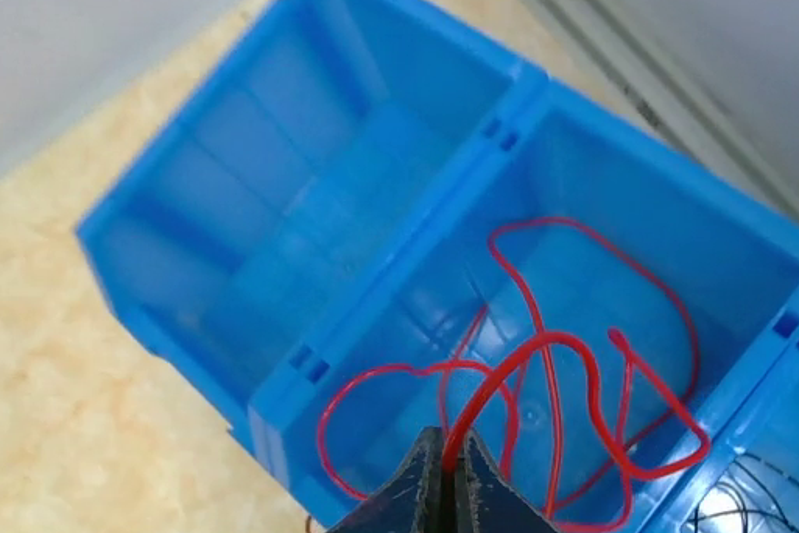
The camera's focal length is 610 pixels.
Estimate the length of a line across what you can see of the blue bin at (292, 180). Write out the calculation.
Actual size ≈ 24.4 cm
Edge pixels: (153, 351), (432, 6)
Size in pixels = √((432 − 153)² + (351 − 6)²) = 444 px
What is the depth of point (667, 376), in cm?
34.7
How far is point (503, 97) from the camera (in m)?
0.28
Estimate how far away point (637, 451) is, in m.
0.34
